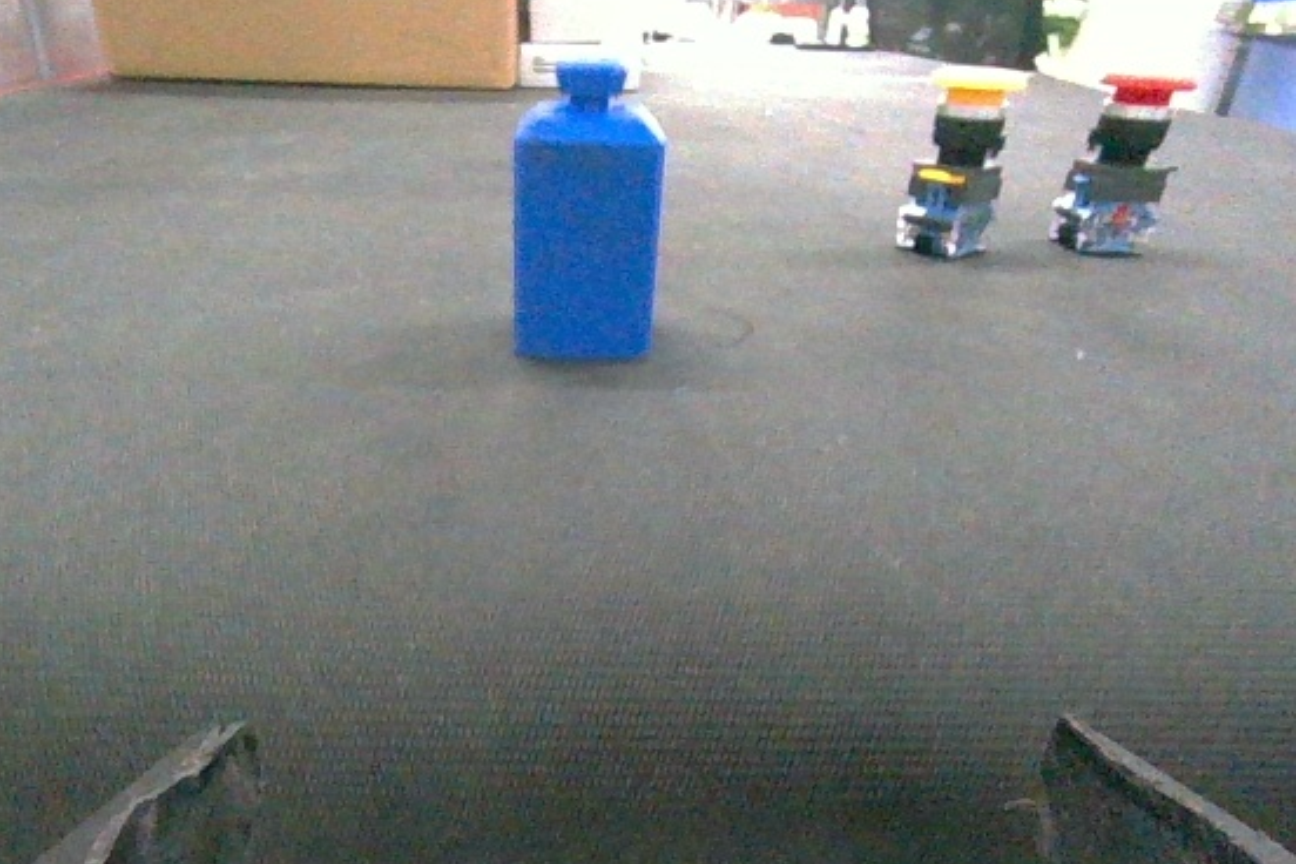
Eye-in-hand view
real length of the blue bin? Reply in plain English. The longest side of the blue bin is approximately 8.8 centimeters.
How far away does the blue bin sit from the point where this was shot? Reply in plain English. The blue bin is at a depth of 27.9 centimeters.
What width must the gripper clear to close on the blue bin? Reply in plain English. The breadth of the blue bin is about 4.4 centimeters.
